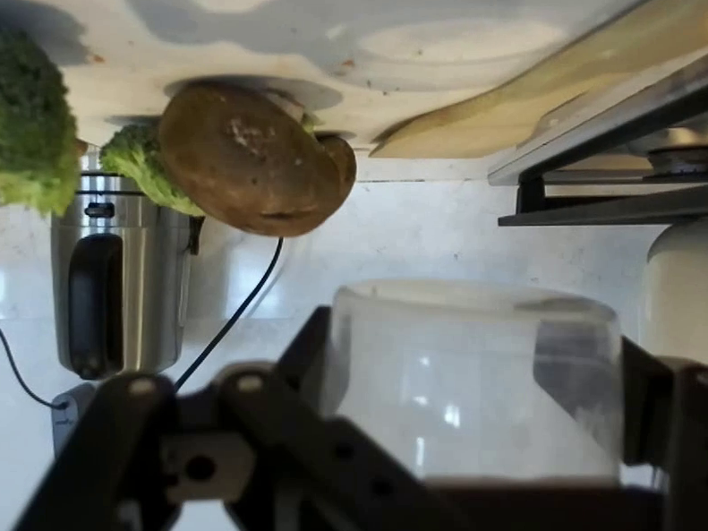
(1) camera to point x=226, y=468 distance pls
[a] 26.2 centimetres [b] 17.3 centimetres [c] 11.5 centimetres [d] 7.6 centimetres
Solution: c
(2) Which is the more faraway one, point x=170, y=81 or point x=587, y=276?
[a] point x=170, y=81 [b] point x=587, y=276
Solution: b
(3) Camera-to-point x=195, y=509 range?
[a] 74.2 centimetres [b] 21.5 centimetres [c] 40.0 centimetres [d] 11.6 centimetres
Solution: d
